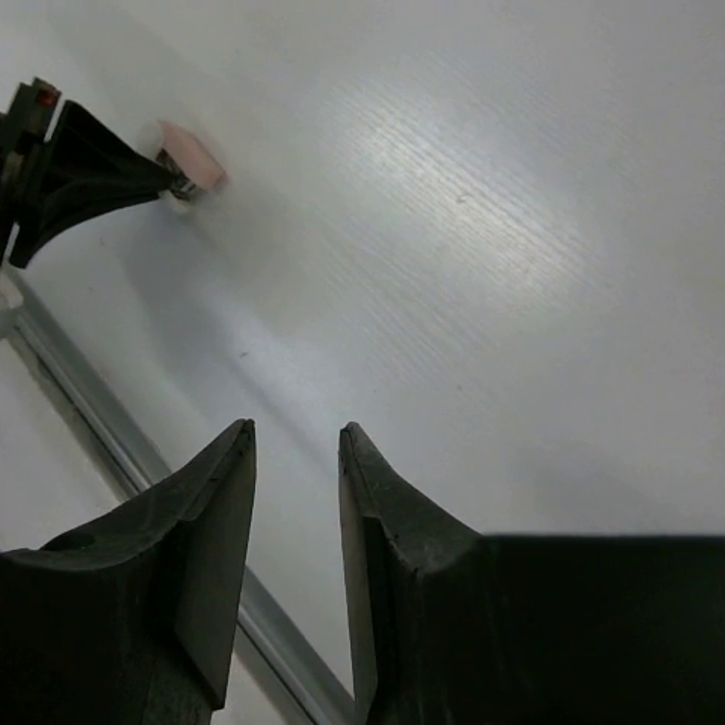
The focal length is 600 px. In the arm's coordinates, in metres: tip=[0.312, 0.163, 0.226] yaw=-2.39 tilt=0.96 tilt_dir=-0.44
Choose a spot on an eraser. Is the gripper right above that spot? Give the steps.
Eraser: at (191, 156)
Going straight down, the gripper lands at: (481, 393)
Error right in the image ≈ -0.195 m
Error up in the image ≈ 0.158 m
Image right, in the arm's axes = (cos(yaw), sin(yaw)) = (cos(-2.39), sin(-2.39)) = (-0.731, -0.683)
Image up, in the arm's axes = (-sin(yaw), cos(yaw)) = (0.683, -0.731)
Move = error right · image right + error up · image up = -0.195 · (-0.731, -0.683) + 0.158 · (0.683, -0.731) = (0.250, 0.018) m
Target = tip + move = (0.312, 0.163) + (0.250, 0.018) = (0.562, 0.181) m
Distance to move = √(0.250² + 0.018²) = 0.251 m
Lined up (within 0.02 m)? 0.251 ≥ 0.02, so no
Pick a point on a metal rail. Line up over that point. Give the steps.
Metal rail: at (124, 438)
Going straight down, the gripper lands at: (481, 393)
Error right in the image ≈ -0.279 m
Error up in the image ≈ -0.046 m
Image right, in the arm's axes = (cos(yaw), sin(yaw)) = (cos(-2.39), sin(-2.39)) = (-0.731, -0.683)
Image up, in the arm's axes = (-sin(yaw), cos(yaw)) = (0.683, -0.731)
Move = error right · image right + error up · image up = -0.279 · (-0.731, -0.683) + (-0.046) · (0.683, -0.731) = (0.173, 0.224) m
Target = tip + move = (0.312, 0.163) + (0.173, 0.224) = (0.485, 0.387) m
Distance to move = √(0.173² + 0.224²) = 0.283 m
Lined up before moving (within 0.02 m)? 0.283 ≥ 0.02, so no
